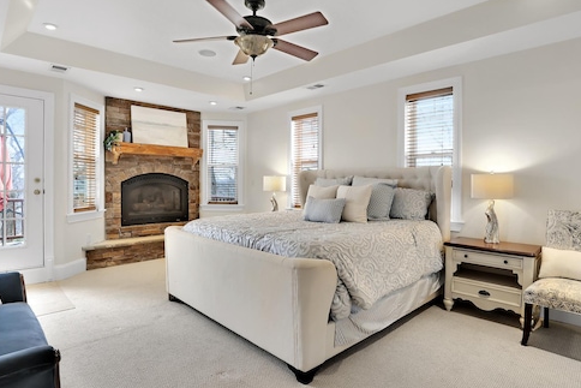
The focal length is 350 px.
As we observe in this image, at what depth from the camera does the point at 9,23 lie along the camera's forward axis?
3.19m

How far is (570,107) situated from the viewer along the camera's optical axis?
3063 millimetres

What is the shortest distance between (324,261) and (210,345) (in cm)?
123

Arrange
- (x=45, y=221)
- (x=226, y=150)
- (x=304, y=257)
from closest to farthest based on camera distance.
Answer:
(x=304, y=257)
(x=45, y=221)
(x=226, y=150)

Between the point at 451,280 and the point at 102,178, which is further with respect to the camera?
the point at 102,178

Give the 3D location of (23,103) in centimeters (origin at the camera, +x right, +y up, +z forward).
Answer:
(-318, 108, 421)

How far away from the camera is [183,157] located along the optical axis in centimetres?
626

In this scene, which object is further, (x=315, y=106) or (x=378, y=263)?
(x=315, y=106)

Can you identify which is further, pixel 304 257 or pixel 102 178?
pixel 102 178

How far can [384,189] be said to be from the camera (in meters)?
3.78

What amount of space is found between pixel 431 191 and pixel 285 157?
8.68 ft

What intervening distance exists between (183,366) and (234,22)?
2404mm

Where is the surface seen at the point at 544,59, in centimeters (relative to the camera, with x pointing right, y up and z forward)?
(237, 125, 319)

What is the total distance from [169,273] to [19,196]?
223 cm

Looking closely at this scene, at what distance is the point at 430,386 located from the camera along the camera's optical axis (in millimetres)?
2161

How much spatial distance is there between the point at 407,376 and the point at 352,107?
11.5ft

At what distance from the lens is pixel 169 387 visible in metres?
2.17

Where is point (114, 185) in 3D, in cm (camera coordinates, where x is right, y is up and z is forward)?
(-275, 13, 551)

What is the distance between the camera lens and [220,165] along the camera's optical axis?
651 centimetres

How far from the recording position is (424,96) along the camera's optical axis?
407 centimetres

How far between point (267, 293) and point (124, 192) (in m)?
4.15

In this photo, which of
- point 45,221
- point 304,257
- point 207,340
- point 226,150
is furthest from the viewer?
point 226,150

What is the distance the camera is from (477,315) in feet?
10.9
